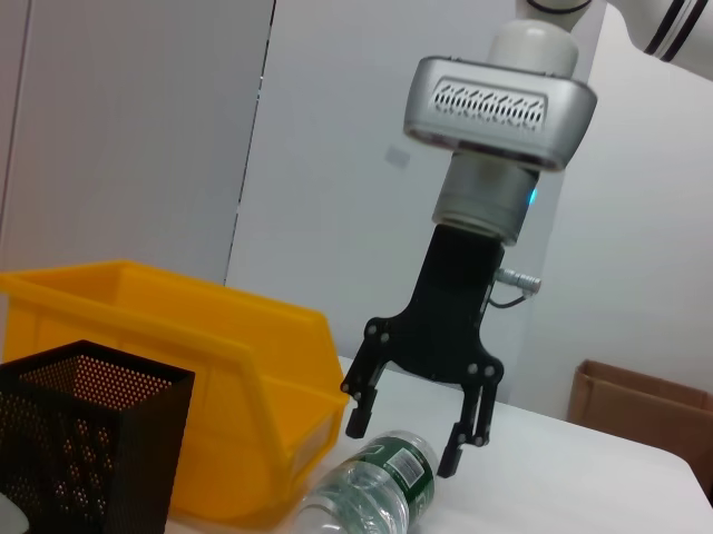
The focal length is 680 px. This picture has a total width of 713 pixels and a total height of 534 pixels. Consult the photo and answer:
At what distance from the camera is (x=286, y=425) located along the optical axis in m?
0.523

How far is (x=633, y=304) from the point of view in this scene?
244.6 cm

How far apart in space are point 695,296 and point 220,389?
2390 mm

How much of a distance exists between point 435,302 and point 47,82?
350 mm

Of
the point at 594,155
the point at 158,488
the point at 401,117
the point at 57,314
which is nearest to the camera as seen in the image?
the point at 158,488

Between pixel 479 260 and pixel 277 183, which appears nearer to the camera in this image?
pixel 479 260

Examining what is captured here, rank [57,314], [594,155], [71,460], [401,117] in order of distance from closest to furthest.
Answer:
[71,460] → [57,314] → [401,117] → [594,155]

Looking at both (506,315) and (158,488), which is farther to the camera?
(506,315)

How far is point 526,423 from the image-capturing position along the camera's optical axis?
29.68 inches

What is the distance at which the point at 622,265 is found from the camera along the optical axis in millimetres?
2422

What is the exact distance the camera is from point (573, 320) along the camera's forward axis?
2463 millimetres

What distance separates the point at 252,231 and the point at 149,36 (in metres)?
0.308

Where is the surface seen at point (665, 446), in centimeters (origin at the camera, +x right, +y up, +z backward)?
(105.1, -58.9, -227.7)

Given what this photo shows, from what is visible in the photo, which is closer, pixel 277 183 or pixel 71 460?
pixel 71 460

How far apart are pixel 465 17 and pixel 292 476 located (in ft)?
1.920

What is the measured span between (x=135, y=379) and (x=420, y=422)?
0.377 meters

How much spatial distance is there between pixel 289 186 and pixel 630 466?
1.652ft

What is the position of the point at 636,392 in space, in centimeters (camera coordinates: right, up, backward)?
(97.1, -41.4, -231.3)

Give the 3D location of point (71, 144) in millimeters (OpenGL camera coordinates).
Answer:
(-231, 105, -571)

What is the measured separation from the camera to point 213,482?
423 millimetres

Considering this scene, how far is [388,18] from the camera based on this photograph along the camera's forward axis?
31.95 inches

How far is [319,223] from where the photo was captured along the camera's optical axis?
86.6 cm

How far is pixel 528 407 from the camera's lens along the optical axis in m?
2.521
